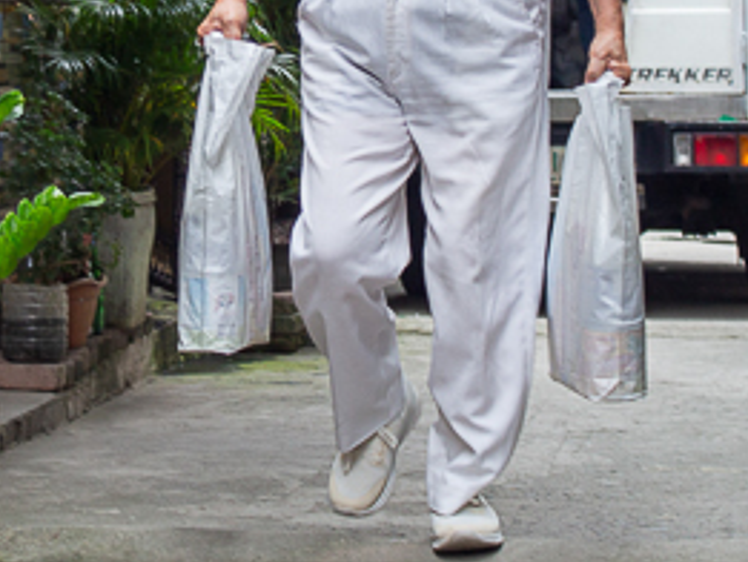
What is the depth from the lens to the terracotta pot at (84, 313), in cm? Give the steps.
Edges: (81, 277), (83, 346)
Real span across the view ≈ 20.2 cm
Span in pixels = √((83 − 81)² + (346 − 277)²) = 69 px
Focal length ≈ 2090 px
Distance = focal length × real span ÷ span in pixels = 2090 × 20.2 ÷ 69 = 611.9 cm
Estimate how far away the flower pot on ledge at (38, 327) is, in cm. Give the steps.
Edges: (34, 283), (34, 362)
Real span across the view ≈ 22.3 cm
Span in pixels = 362 − 283 = 79 px
Distance = focal length × real span ÷ span in pixels = 2090 × 22.3 ÷ 79 = 590.0 cm
